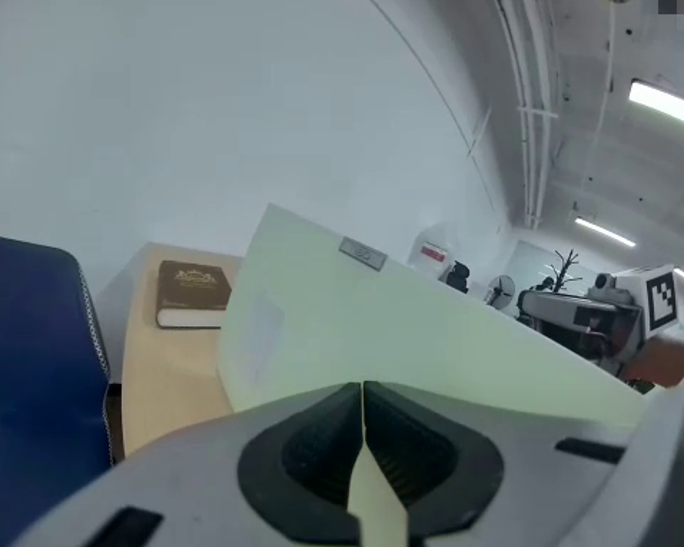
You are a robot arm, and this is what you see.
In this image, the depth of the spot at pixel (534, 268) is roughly 3.748 meters.
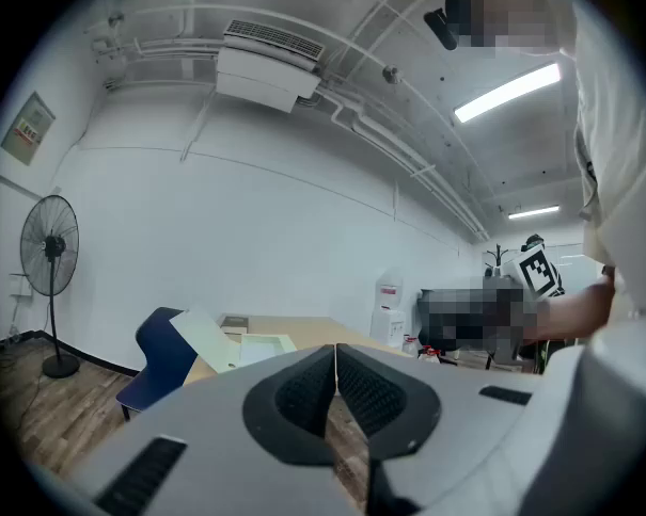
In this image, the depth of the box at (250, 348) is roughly 0.669 meters.
